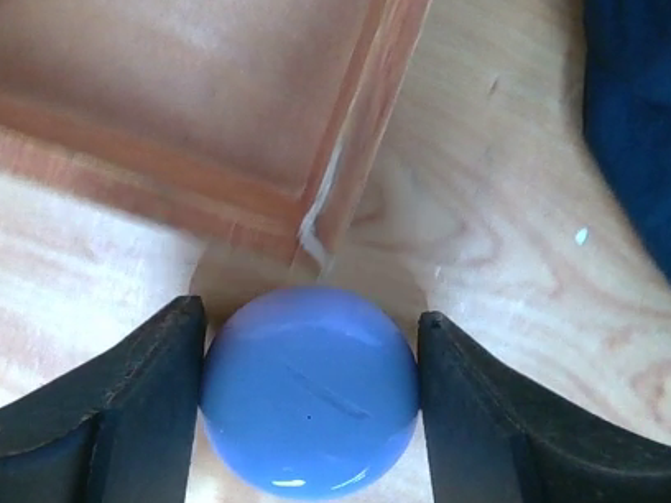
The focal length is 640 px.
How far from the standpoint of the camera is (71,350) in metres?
0.153

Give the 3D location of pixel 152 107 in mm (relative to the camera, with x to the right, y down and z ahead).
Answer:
(-40, -31, 138)

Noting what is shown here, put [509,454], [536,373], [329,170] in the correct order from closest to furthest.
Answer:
1. [509,454]
2. [329,170]
3. [536,373]

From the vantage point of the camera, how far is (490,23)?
0.466 feet

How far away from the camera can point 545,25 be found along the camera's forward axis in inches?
5.61

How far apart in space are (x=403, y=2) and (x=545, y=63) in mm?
62

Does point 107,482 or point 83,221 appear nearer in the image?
point 107,482

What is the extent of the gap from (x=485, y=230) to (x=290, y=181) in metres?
0.047

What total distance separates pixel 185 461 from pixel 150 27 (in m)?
0.091

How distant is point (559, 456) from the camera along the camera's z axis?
0.068 m

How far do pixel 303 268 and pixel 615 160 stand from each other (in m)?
0.078

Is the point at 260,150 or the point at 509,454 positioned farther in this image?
the point at 260,150

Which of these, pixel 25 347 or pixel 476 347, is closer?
pixel 476 347

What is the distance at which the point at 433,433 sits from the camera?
0.128 m

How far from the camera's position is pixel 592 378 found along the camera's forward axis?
161 millimetres

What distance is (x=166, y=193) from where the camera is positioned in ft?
0.322

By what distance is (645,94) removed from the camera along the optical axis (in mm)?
128

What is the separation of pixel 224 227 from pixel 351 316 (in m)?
0.046

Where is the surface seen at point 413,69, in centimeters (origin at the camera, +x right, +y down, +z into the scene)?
(1.7, -4.0, 14.3)

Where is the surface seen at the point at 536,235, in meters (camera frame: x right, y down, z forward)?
(0.047, -0.004, 0.153)

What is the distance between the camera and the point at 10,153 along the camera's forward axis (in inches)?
3.75

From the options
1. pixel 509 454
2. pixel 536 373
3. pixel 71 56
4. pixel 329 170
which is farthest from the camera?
pixel 536 373

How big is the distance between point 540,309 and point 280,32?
0.089m
